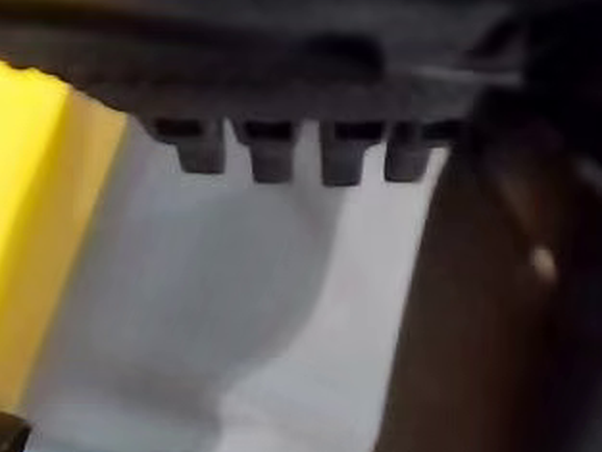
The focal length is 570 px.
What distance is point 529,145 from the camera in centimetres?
5.0

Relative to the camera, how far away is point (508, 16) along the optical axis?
48 mm

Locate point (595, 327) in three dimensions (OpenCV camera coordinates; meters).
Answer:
(0.022, 0.007, 0.041)

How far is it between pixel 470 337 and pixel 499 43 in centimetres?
2.8

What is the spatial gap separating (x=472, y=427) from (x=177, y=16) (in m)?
0.046

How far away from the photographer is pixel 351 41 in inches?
2.01

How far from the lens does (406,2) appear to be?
4.7 centimetres

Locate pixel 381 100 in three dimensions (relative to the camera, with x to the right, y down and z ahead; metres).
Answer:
(0.009, -0.014, 0.064)

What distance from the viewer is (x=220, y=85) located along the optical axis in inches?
2.53

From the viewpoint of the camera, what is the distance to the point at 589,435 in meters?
0.043

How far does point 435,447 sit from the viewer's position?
6.1cm

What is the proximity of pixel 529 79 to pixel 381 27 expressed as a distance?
16 millimetres

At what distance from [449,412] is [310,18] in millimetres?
41

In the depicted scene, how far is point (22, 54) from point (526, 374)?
0.179 feet

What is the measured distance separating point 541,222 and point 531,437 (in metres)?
0.017

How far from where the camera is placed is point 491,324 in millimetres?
51

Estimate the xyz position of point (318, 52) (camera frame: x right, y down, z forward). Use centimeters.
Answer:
(0.2, -1.6, 5.3)

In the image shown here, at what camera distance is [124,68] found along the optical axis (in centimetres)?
6.0
